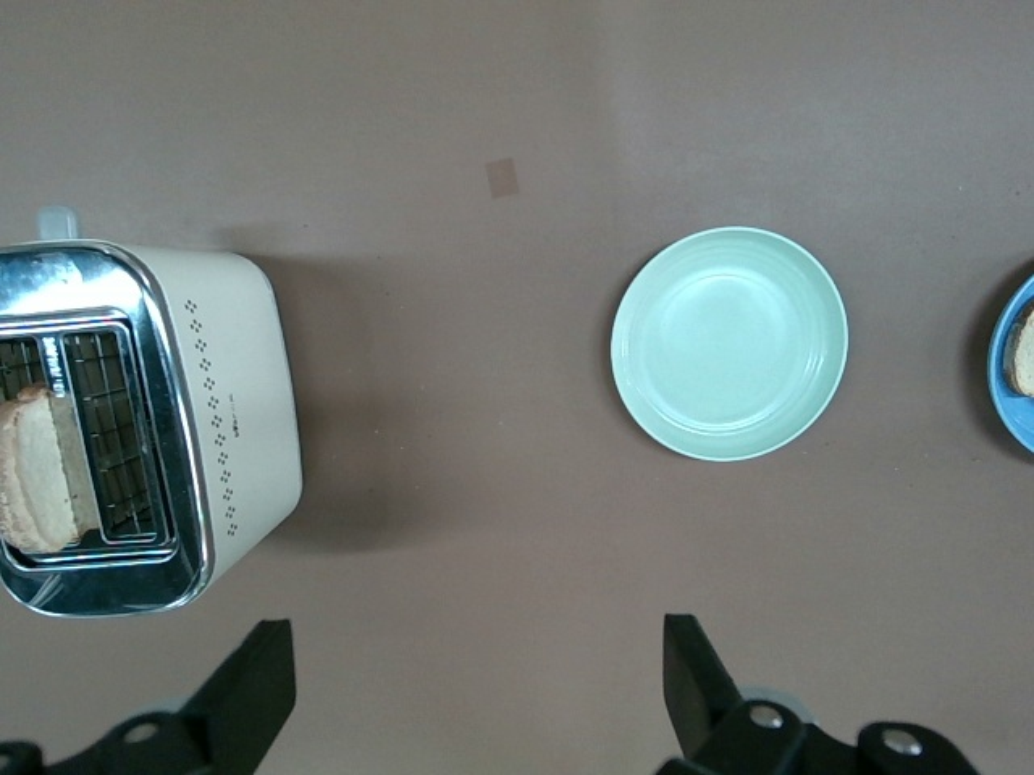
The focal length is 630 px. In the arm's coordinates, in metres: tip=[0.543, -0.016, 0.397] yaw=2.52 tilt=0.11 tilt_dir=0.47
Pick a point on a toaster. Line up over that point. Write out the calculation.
Toaster: at (155, 343)
Where the gripper would land: (534, 378)
Error right in the picture ~ -0.228 m
Error up in the picture ~ 0.054 m
Picture right, in the arm's axes = (cos(yaw), sin(yaw)) = (cos(2.52), sin(2.52)) = (-0.813, 0.582)
Picture up, in the arm's axes = (-sin(yaw), cos(yaw)) = (-0.582, -0.813)
Move = error right * picture right + error up * picture up = -0.228 * (-0.813, 0.582) + 0.054 * (-0.582, -0.813) = (0.154, -0.177) m
Goal = tip + move = (0.543, -0.016) + (0.154, -0.177) = (0.697, -0.193) m
Distance to move = sqrt(0.154**2 + (-0.177)**2) = 0.235 m
Lined up before moving (within 0.02 m)? 0.235 >= 0.02, so no
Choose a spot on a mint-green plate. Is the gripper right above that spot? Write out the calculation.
Mint-green plate: at (731, 326)
Where the gripper would land: (534, 378)
Error right in the picture ~ 0.170 m
Error up in the picture ~ 0.044 m
Picture right, in the arm's axes = (cos(yaw), sin(yaw)) = (cos(2.52), sin(2.52)) = (-0.813, 0.582)
Picture up, in the arm's axes = (-sin(yaw), cos(yaw)) = (-0.582, -0.813)
Move = error right * picture right + error up * picture up = 0.170 * (-0.813, 0.582) + 0.044 * (-0.582, -0.813) = (-0.164, 0.063) m
Goal = tip + move = (0.543, -0.016) + (-0.164, 0.063) = (0.379, 0.047) m
Distance to move = sqrt((-0.164)**2 + 0.063**2) = 0.176 m
Lined up (within 0.02 m)? 0.176 >= 0.02, so no
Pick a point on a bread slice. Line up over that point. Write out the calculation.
Bread slice: at (49, 504)
Where the gripper would land: (534, 378)
Error right in the picture ~ -0.294 m
Error up in the picture ~ -0.042 m
Picture right, in the arm's axes = (cos(yaw), sin(yaw)) = (cos(2.52), sin(2.52)) = (-0.813, 0.582)
Picture up, in the arm's axes = (-sin(yaw), cos(yaw)) = (-0.582, -0.813)
Move = error right * picture right + error up * picture up = -0.294 * (-0.813, 0.582) + (-0.042) * (-0.582, -0.813) = (0.263, -0.137) m
Goal = tip + move = (0.543, -0.016) + (0.263, -0.137) = (0.806, -0.153) m
Distance to move = sqrt(0.263**2 + (-0.137)**2) = 0.297 m
Lined up before moving (within 0.02 m)? 0.297 >= 0.02, so no
